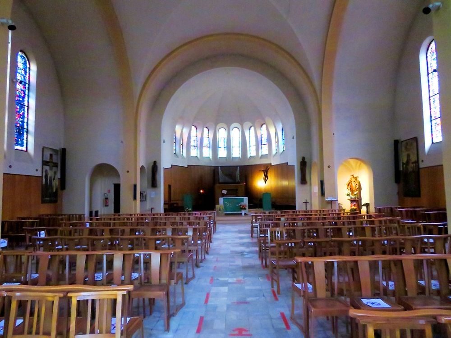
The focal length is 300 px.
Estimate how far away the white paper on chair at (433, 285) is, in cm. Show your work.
Edges: (418, 283), (439, 283)
Physical size ≈ 22.0 cm
Size in the image = 439 - 418 = 21 px
Depth = focal length · physical size / size in the image = 300 · 22.0 / 21 = 314.3 cm
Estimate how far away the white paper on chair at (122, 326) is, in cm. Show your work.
Edges: (111, 318), (130, 318)
Physical size ≈ 15.2 cm
Size in the image = 130 - 111 = 19 px
Depth = focal length · physical size / size in the image = 300 · 15.2 / 19 = 240.0 cm
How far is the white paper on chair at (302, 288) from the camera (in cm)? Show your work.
Edges: (292, 286), (313, 288)
Physical size ≈ 21.6 cm
Size in the image = √((313 - 292)² + (288 - 286)²) = 21 px
Depth = focal length · physical size / size in the image = 300 · 21.6 / 21 = 308.6 cm
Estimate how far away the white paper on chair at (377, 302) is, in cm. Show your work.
Edges: (360, 299), (391, 307)
Physical size ≈ 27.4 cm
Size in the image = √((391 - 360)² + (307 - 299)²) = 32 px
Depth = focal length · physical size / size in the image = 300 · 27.4 / 32 = 256.9 cm
